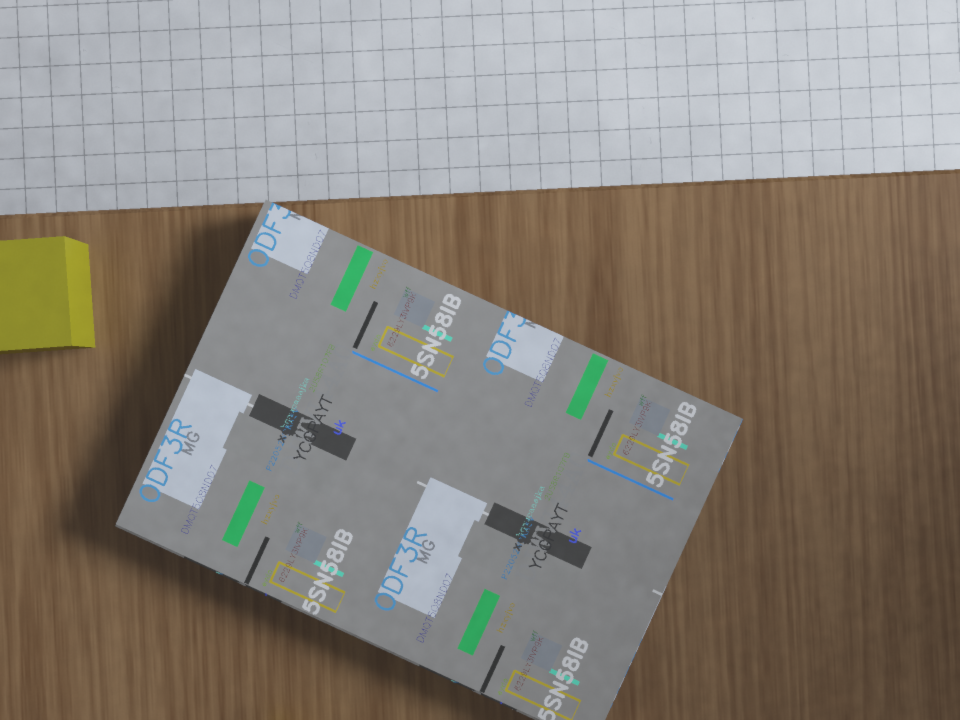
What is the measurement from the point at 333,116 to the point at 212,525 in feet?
2.35

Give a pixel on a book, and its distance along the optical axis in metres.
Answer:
(428,471), 0.703 metres

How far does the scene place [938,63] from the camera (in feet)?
4.50

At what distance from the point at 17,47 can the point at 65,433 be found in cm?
72.1

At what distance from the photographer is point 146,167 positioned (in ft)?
4.50

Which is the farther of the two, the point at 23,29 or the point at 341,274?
the point at 23,29

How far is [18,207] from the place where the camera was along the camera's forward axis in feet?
4.50

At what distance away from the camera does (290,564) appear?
70.2 centimetres

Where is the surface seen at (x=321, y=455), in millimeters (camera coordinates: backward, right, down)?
(-703, -62, 37)

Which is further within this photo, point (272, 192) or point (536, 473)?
point (272, 192)

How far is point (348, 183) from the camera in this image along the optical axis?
4.504 ft

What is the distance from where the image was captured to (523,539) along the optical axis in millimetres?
702

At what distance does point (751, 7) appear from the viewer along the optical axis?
1.37m

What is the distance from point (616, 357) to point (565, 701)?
13.8 cm

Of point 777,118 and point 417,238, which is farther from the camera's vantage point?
point 777,118

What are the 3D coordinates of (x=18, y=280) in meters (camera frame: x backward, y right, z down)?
(-0.689, -0.176, -0.030)

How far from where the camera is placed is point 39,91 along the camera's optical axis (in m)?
1.37

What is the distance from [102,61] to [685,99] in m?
0.44
